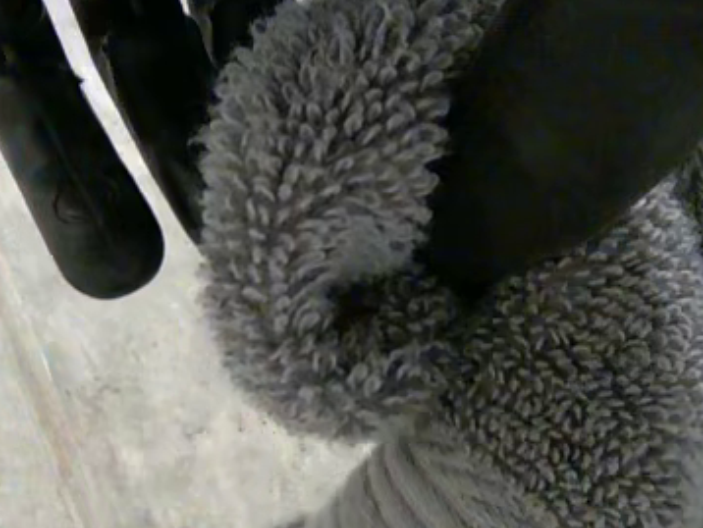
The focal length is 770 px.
the point at column 226, row 497 depth from viewpoint (millimetres): 629
the point at column 24, row 275 depth (millimetres): 665
the point at column 4, row 309 distance from the point at column 179, row 452 (millimetres): 191
the point at column 114, row 456 distance from lens (millimetres): 611
range to the point at column 179, row 452 (millimetres): 634
lens-to-point at column 163, row 369 distance (millimetres): 669
the point at column 24, row 275 to the point at column 105, row 519 straight line (millimetres): 225
the point at column 105, row 519 z-depth (millimetres): 582
